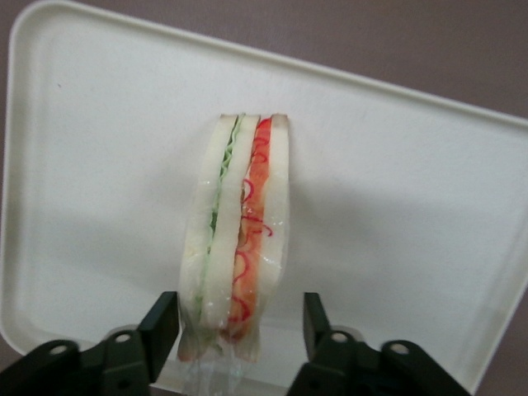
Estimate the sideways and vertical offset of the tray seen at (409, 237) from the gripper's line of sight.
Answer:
Right 4.6 inches, up 0.6 inches
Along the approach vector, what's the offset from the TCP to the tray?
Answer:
2.8 inches
